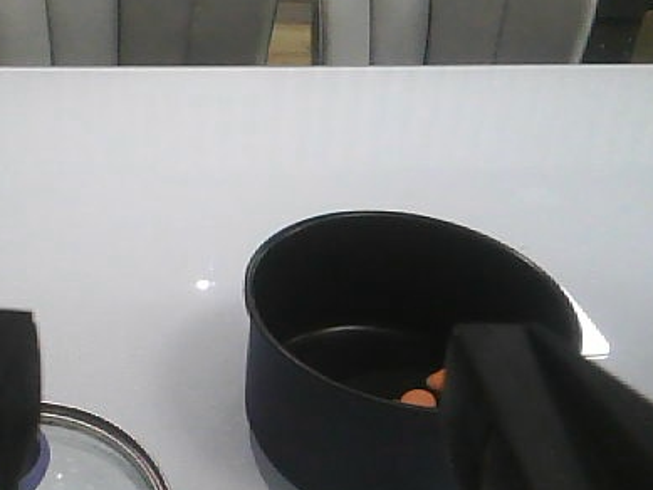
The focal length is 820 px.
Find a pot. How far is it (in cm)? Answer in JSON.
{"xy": [376, 433], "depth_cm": 36.3}
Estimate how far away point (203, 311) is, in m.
0.540
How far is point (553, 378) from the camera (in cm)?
9.6
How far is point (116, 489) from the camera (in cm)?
41.4
